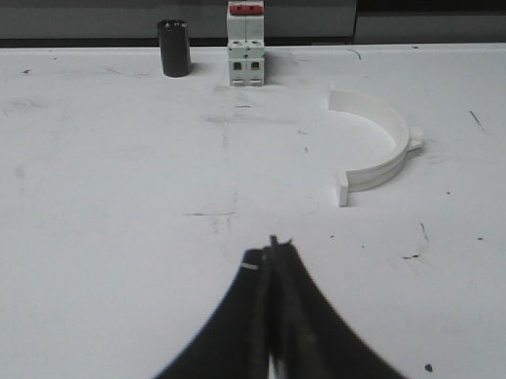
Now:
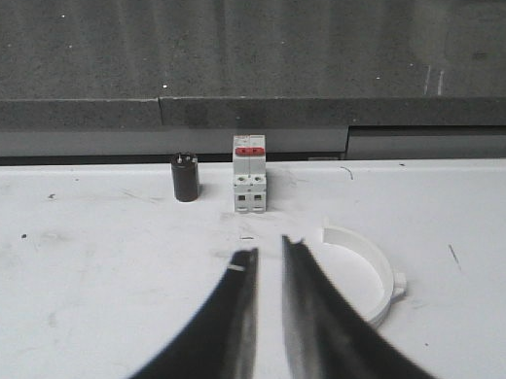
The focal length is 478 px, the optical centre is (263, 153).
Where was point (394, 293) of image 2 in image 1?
[410, 145]
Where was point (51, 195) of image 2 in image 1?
[25, 71]
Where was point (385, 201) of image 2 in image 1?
[397, 76]
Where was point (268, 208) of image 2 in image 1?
[266, 82]
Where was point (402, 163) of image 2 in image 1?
[415, 46]
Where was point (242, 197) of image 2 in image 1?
[238, 65]
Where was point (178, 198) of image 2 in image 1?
[167, 74]
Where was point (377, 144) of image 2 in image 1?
[387, 25]
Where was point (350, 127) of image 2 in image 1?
[359, 2]
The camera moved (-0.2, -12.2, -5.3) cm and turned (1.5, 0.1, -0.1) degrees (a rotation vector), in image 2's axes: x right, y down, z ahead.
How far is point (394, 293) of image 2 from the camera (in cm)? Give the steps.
Match in image 1: (410, 145)
Lens distortion: small
Without the rotation = (410, 145) rotated by (-1.5, -0.1, 0.1) degrees = (409, 158)
Shift in y = 158 - 293 = -135 px
Pixels from centre = 158 - 153 = 5 px
Depth = (focal length · move down - pixels from centre · move ahead) / shift = (478 · (-12.2) - 5 · (-5.3)) / (-135) = (-5831.6 - (-26.5)) / (-135) = -5805.1 / (-135) = 43.0 cm
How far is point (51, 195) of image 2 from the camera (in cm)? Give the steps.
Match in image 1: (25, 71)
Lens distortion: small
Without the rotation = (25, 71) rotated by (-1.5, -0.1, 0.1) degrees = (25, 83)
Shift in y = 83 - 195 = -112 px
Pixels from centre = 83 - 153 = -70 px
Depth = (focal length · move down - pixels from centre · move ahead) / shift = (478 · (-12.2) - (-70) · (-5.3)) / (-112) = (-5831.6 - 371) / (-112) = -6202.6 / (-112) = 55.4 cm
